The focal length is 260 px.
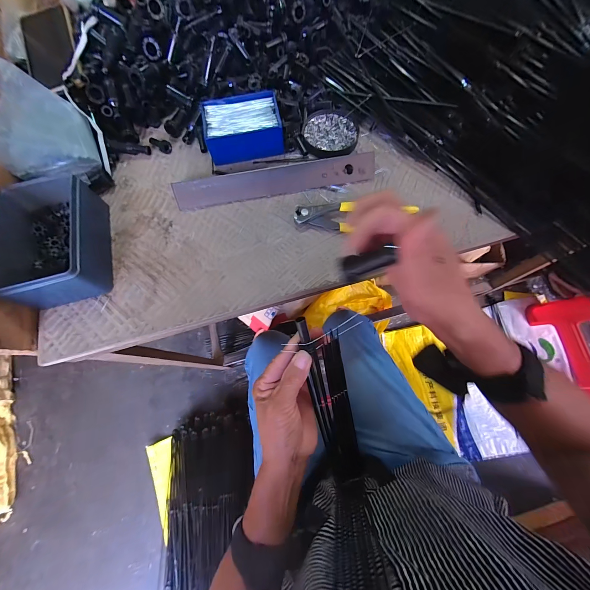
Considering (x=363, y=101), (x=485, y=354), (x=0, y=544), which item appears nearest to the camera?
(x=485, y=354)

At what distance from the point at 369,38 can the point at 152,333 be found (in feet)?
1.715

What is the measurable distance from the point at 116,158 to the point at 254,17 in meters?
0.317

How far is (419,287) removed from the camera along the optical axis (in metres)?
0.187

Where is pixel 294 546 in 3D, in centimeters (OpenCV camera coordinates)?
(-0.1, 26.0, 26.7)

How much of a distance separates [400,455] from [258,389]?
11.34 inches

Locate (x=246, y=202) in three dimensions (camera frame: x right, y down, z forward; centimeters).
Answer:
(-7.0, -13.5, 37.6)

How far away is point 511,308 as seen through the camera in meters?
1.107

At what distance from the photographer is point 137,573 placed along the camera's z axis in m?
0.851

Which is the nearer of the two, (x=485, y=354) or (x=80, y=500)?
(x=485, y=354)

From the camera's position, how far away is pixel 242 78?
1.337 ft

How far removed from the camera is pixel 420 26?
361 millimetres

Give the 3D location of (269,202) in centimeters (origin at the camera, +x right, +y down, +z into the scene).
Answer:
(-3.7, -13.4, 37.3)

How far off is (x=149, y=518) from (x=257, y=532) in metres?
0.994

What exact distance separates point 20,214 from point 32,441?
1.151 meters

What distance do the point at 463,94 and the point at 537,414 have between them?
1.289 ft

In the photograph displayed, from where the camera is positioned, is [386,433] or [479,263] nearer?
[386,433]

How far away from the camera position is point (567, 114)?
0.313 metres

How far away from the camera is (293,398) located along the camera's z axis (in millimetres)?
242

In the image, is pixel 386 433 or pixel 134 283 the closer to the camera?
pixel 134 283

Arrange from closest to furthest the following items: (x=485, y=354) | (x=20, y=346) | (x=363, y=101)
(x=485, y=354) < (x=20, y=346) < (x=363, y=101)

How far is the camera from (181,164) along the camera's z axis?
0.406 metres

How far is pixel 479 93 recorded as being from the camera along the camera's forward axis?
0.348 metres
